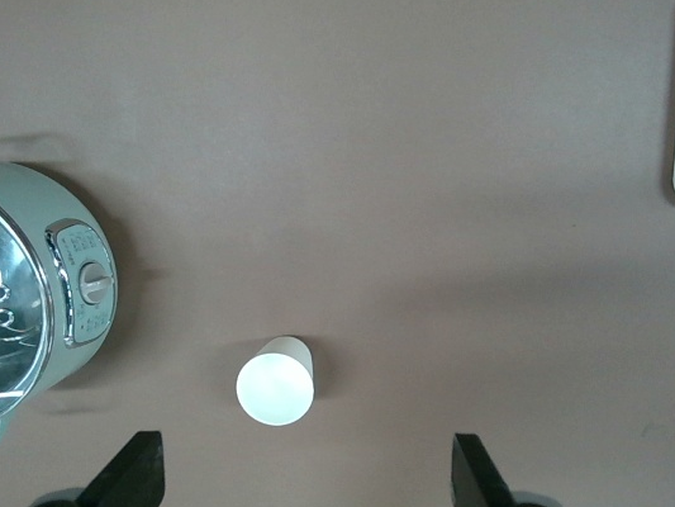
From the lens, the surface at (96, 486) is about 11.7 centimetres away.
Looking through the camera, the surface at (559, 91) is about 50.2 centimetres away.
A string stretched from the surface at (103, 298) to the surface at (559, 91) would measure 50.3 centimetres.
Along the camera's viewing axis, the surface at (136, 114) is 52.5 centimetres out.
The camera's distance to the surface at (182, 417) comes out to 58.1 centimetres.
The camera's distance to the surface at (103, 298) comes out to 48.4 centimetres.
